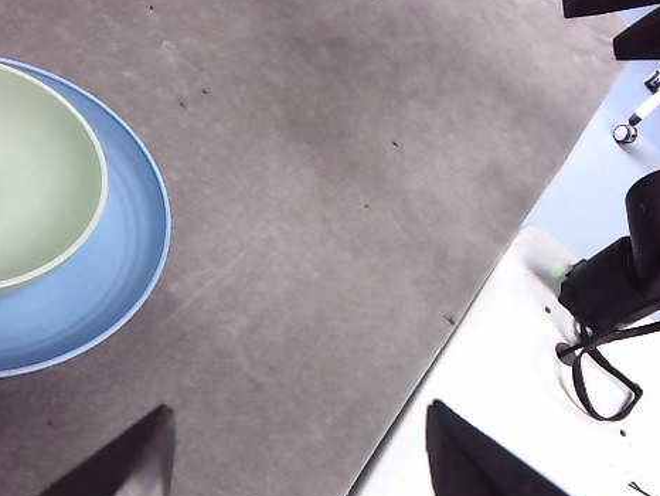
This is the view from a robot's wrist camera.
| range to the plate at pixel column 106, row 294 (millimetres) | 319 |
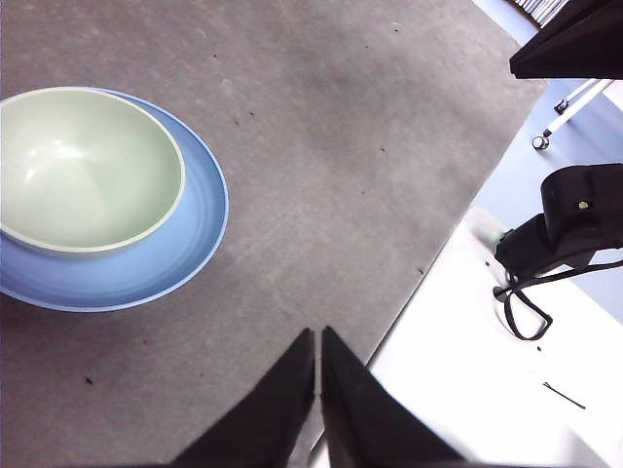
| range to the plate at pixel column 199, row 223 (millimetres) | 341 |
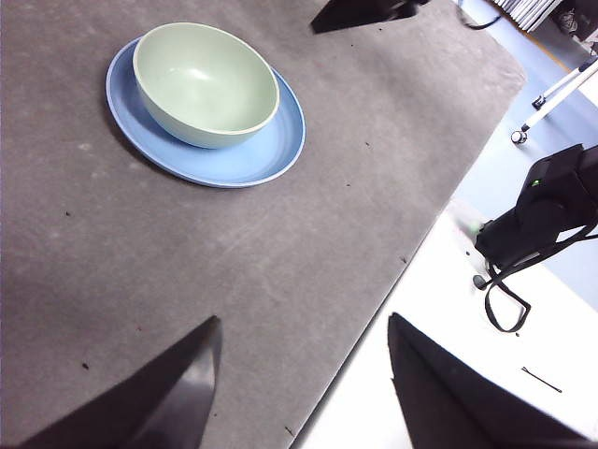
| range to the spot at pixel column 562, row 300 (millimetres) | 558 |
